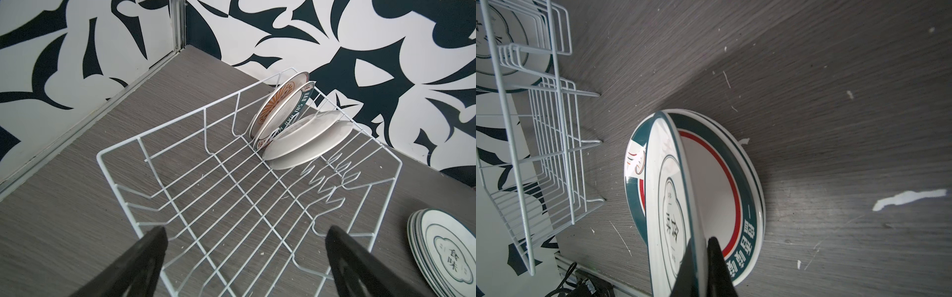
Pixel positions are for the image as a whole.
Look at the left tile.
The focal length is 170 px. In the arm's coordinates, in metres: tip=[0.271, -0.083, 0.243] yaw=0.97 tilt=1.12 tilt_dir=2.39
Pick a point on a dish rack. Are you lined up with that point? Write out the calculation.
Dish rack: pixel (226, 190)
Going straight down, the gripper lands at: (202, 259)
Gap right in the picture: about 0.034 m
Gap up in the picture: about 0.113 m
Picture right, in the arm's axes = (cos(yaw), sin(yaw)) = (cos(0.97), sin(0.97)) = (0.565, 0.825)
Picture up, in the arm's axes = (-sin(yaw), cos(yaw)) = (-0.825, 0.565)
Move = gap right * picture right + gap up * picture up = 0.034 * (0.565, 0.825) + 0.113 * (-0.825, 0.565) = (-0.074, 0.092) m
Target = tip + move = (0.271, -0.083) + (-0.074, 0.092) = (0.197, 0.009) m
Length of the move = sqrt((-0.074)^2 + 0.092^2) = 0.118 m
Lined up (within 0.02 m)? 0.118 >= 0.02, so no
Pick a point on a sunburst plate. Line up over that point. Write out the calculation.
Sunburst plate: pixel (276, 100)
Going straight down, the gripper lands at: (202, 259)
Gap right in the picture: about 0.094 m
Gap up in the picture: about 0.233 m
Picture right, in the arm's axes = (cos(yaw), sin(yaw)) = (cos(0.97), sin(0.97)) = (0.565, 0.825)
Picture up, in the arm's axes = (-sin(yaw), cos(yaw)) = (-0.825, 0.565)
Move = gap right * picture right + gap up * picture up = 0.094 * (0.565, 0.825) + 0.233 * (-0.825, 0.565) = (-0.139, 0.209) m
Target = tip + move = (0.271, -0.083) + (-0.139, 0.209) = (0.132, 0.126) m
Length of the move = sqrt((-0.139)^2 + 0.209^2) = 0.251 m
Lined up to begin with (within 0.02 m)? 0.251 >= 0.02, so no
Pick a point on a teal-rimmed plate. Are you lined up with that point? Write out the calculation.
Teal-rimmed plate: pixel (303, 103)
Going straight down, the gripper lands at: (202, 259)
Gap right in the picture: about 0.191 m
Gap up in the picture: about 0.298 m
Picture right, in the arm's axes = (cos(yaw), sin(yaw)) = (cos(0.97), sin(0.97)) = (0.565, 0.825)
Picture up, in the arm's axes = (-sin(yaw), cos(yaw)) = (-0.825, 0.565)
Move = gap right * picture right + gap up * picture up = 0.191 * (0.565, 0.825) + 0.298 * (-0.825, 0.565) = (-0.138, 0.326) m
Target = tip + move = (0.271, -0.083) + (-0.138, 0.326) = (0.133, 0.243) m
Length of the move = sqrt((-0.138)^2 + 0.326^2) = 0.354 m
Lined up (within 0.02 m)? 0.354 >= 0.02, so no
